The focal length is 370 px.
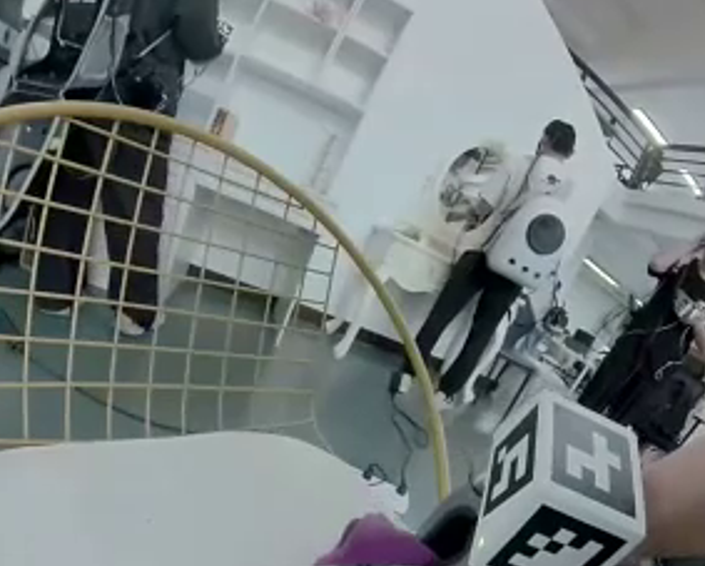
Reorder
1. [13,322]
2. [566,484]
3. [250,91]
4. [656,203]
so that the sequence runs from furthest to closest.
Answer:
1. [656,203]
2. [250,91]
3. [13,322]
4. [566,484]

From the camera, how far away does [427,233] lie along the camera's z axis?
7.866ft

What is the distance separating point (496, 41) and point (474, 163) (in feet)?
2.68

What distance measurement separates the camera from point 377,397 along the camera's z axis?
194.5 cm

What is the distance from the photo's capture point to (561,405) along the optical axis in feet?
0.58

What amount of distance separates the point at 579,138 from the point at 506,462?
3.11 m

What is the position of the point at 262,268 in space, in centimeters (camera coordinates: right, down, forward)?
(-55.7, -10.3, 236.0)

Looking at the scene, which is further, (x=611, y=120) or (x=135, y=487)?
(x=611, y=120)

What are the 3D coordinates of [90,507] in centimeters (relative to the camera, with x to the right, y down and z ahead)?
(-21.2, 16.5, 22.8)

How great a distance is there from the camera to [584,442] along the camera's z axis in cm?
15.8

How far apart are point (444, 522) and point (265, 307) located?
2.19m

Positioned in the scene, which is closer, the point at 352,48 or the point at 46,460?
the point at 46,460

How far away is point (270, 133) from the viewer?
7.110 ft

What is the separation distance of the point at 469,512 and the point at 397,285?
1.97 metres

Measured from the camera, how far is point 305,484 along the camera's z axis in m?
0.35

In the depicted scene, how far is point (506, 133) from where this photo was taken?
7.995 feet

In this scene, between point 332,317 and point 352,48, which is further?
point 332,317

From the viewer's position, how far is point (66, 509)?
213 mm

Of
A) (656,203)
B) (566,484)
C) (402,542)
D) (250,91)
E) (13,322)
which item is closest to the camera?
(566,484)

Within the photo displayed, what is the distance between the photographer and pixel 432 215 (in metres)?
2.46

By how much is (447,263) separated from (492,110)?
1082mm

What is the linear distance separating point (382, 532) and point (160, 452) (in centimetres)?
23.1

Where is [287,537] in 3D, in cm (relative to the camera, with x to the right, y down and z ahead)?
(-6.1, 22.6, 28.6)
